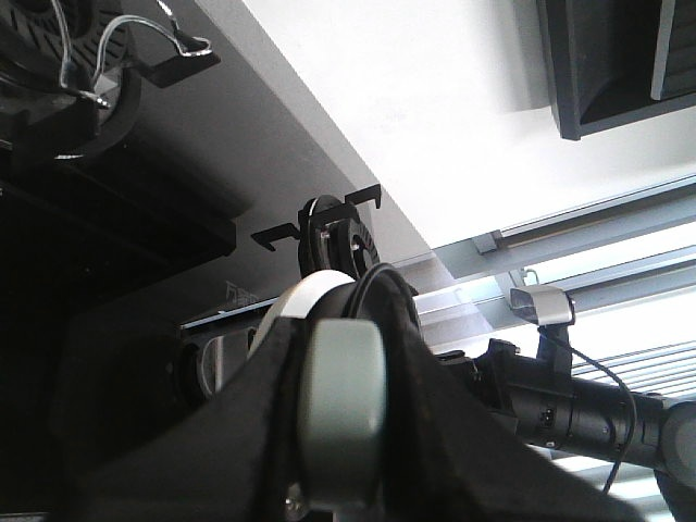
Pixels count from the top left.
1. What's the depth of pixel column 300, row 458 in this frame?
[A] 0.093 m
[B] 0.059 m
A
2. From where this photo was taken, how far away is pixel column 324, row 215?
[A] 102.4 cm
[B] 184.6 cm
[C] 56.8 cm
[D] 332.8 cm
C
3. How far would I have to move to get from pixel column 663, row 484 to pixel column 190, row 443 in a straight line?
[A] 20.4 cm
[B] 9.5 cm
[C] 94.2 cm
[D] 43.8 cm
D
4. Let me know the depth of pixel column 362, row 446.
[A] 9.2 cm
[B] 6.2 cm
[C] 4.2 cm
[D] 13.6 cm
A
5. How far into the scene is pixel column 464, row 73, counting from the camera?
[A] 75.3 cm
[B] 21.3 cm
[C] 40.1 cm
A
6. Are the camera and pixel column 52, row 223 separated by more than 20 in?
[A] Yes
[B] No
B
